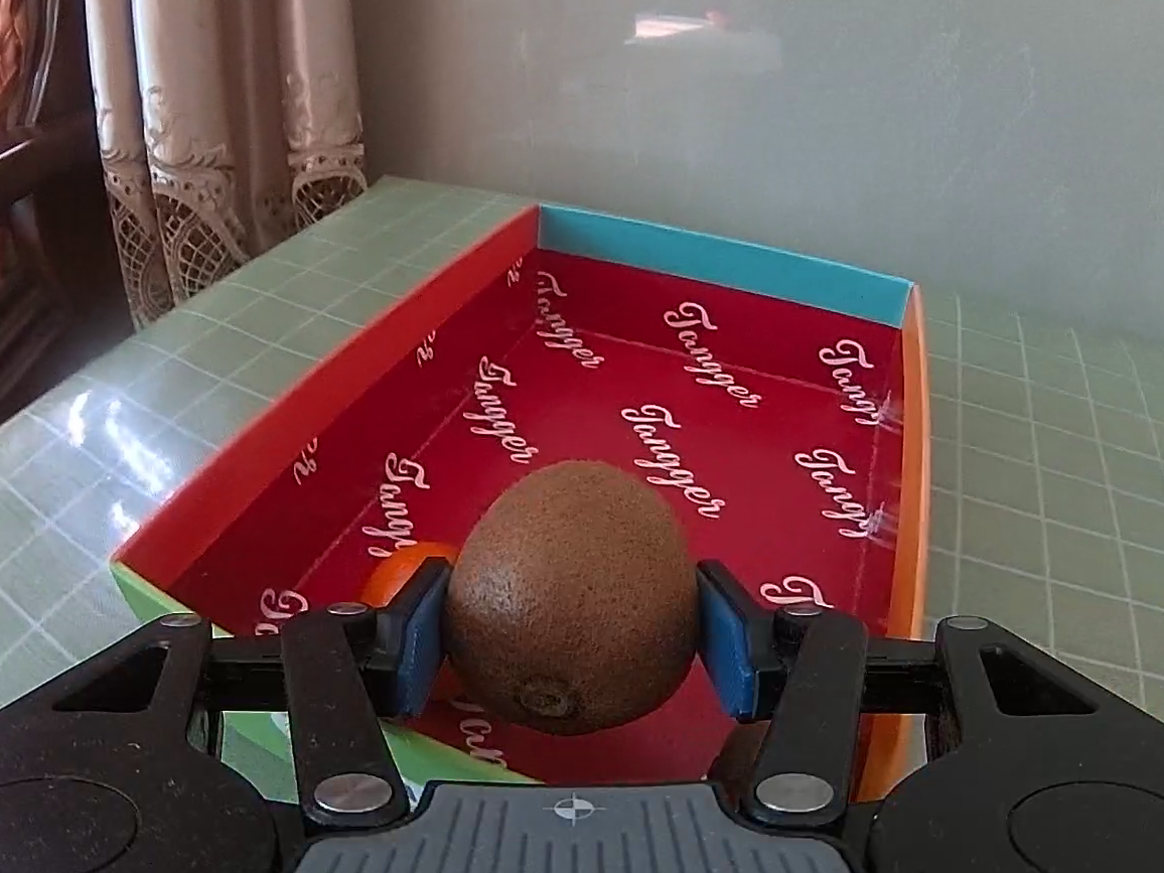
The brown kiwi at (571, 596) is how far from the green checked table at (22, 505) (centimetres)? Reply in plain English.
The brown kiwi lies at a distance from the green checked table of about 23.4 cm.
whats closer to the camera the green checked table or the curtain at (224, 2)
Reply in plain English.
When the green checked table and the curtain are compared by distance to the camera, the closer is the green checked table.
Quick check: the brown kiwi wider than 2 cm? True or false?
true
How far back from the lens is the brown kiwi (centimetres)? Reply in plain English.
The camera is separated from the brown kiwi by 11.6 cm.
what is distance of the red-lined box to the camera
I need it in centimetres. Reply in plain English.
Looking through the camera, the red-lined box is about 30.4 cm away.
